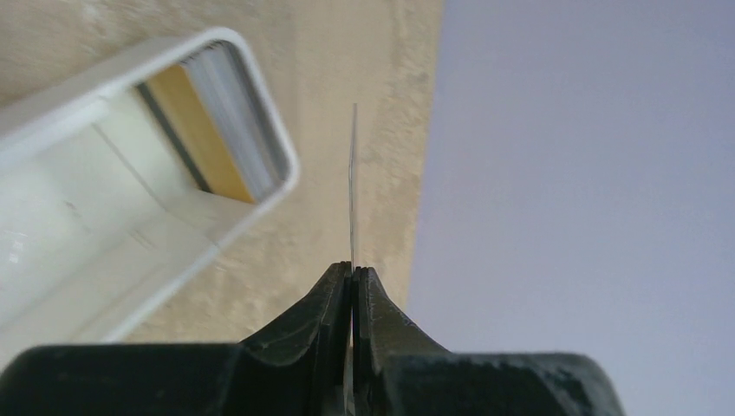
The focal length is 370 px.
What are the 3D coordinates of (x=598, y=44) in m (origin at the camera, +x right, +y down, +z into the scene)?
(0.197, -0.146, 0.323)

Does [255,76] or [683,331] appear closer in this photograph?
[255,76]

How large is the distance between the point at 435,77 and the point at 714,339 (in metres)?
0.37

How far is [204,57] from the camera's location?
16.9 centimetres

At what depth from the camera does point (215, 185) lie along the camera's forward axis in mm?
224

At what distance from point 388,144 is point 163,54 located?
0.883 feet

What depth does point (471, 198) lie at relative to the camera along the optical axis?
0.45 m

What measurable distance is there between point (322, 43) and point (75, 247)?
0.21 metres

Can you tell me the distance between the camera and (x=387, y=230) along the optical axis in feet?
1.51

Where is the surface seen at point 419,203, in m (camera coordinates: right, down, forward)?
(0.061, -0.011, 0.497)

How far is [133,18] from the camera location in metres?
0.19

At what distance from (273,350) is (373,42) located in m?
0.32

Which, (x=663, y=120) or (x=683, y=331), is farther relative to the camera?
(x=683, y=331)

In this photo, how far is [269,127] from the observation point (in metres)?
0.20

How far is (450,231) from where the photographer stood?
0.48 m

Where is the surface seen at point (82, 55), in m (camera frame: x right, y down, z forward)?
(-0.140, -0.075, 0.178)

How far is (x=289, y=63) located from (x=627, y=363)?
44.6 centimetres

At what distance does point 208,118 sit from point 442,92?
30.6 cm

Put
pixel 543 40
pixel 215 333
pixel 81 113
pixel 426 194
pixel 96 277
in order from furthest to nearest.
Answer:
1. pixel 426 194
2. pixel 543 40
3. pixel 215 333
4. pixel 96 277
5. pixel 81 113

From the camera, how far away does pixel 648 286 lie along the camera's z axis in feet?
1.17

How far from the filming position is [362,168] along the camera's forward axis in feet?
1.25

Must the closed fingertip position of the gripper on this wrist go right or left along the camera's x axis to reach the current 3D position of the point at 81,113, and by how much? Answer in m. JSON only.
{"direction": "left", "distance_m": 0.100}

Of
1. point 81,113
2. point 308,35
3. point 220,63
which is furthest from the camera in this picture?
point 308,35

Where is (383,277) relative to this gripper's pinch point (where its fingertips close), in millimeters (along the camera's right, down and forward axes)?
(21, 64, 346)

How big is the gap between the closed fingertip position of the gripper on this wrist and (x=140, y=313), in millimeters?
107

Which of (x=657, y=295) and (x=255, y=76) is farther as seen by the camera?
(x=657, y=295)

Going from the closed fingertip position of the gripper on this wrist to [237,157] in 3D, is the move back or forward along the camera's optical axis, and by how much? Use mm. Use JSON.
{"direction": "forward", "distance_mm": 51}
